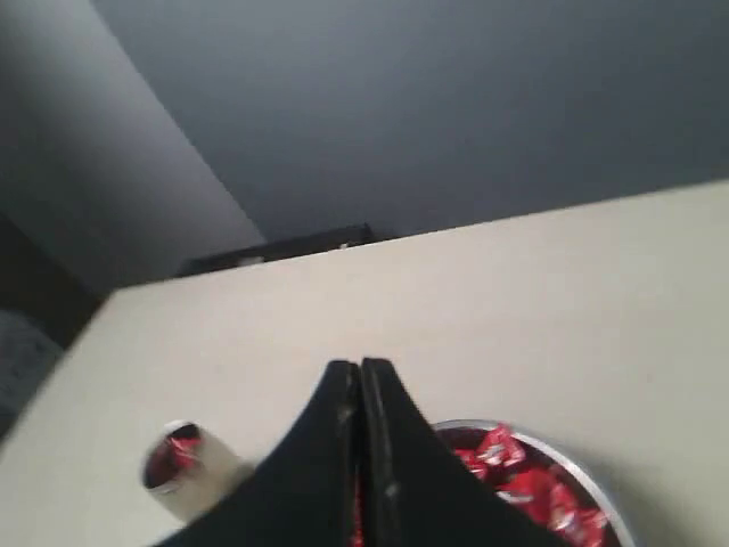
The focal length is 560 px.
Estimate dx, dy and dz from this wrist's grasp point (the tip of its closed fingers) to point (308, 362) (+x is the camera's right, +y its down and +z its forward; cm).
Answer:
(-6.1, 9.6, 51.1)

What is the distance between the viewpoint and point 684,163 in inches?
32.82

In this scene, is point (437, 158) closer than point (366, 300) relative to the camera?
No

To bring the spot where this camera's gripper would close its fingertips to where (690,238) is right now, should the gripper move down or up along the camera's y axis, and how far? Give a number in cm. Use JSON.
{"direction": "up", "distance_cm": 4.2}

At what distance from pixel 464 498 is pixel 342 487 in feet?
0.050

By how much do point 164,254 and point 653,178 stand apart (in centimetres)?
119.8

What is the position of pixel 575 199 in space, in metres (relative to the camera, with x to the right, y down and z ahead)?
(0.354, -0.083, 0.939)

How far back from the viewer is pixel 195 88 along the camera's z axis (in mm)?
1000

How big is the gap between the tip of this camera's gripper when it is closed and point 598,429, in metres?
0.353

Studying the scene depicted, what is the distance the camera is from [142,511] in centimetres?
59.1

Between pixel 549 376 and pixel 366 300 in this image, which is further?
pixel 366 300

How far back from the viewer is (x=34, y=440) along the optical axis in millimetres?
804

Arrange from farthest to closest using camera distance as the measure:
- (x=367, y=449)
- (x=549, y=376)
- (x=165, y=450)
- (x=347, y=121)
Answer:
(x=347, y=121)
(x=165, y=450)
(x=549, y=376)
(x=367, y=449)

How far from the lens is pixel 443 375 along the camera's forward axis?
521 millimetres

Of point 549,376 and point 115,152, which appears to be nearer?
point 549,376

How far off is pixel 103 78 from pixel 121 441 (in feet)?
2.585

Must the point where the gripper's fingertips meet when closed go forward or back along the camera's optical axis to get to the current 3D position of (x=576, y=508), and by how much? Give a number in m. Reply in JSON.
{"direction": "forward", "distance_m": 0.231}

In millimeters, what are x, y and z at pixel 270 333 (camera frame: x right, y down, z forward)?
(-117, 106, 710)

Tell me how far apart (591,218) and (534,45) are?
0.311 m

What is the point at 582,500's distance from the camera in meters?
0.353

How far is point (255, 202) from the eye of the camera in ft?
3.868

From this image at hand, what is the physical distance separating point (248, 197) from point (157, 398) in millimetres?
538

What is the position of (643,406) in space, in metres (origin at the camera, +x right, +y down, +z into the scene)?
(0.202, 0.113, 0.408)

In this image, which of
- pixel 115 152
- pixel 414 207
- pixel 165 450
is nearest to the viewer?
pixel 165 450

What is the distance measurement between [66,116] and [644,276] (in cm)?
124.2

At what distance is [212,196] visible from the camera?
1318 mm

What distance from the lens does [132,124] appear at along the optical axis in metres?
1.233
